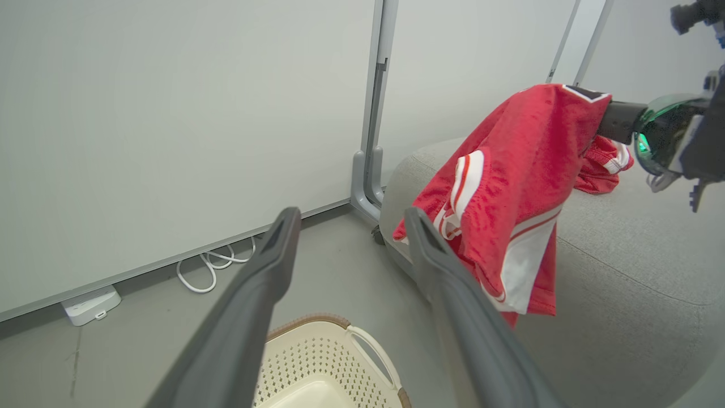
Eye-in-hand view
Give me the range from the camera to the point at (79, 287).
Answer: Close to 20.9 inches.
Can you estimate how far the point at (192, 321) is from the point at (355, 63)?
Answer: The distance is about 27.8 inches.
The point at (419, 249) is how far from the point at (79, 287)?
Answer: My estimate is 29.9 inches.
Find the distance between the point at (355, 63) and the camera.
Answer: Maybe 27.3 inches.
the point at (419, 249) vs the point at (479, 264), which is further away
Answer: The point at (479, 264) is farther.
For this image, determine the depth of the point at (192, 321).
Answer: 22.9 inches from the camera.
Find the depth of the point at (537, 225).
Answer: It's about 7.6 inches away.
